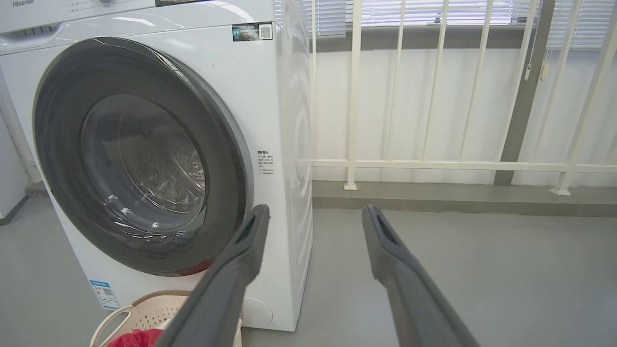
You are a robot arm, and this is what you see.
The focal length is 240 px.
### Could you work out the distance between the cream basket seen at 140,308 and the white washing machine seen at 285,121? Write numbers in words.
five hundred sixty millimetres

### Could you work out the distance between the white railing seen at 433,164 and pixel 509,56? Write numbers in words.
six hundred six millimetres

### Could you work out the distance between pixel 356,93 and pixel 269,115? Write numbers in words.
eight hundred two millimetres

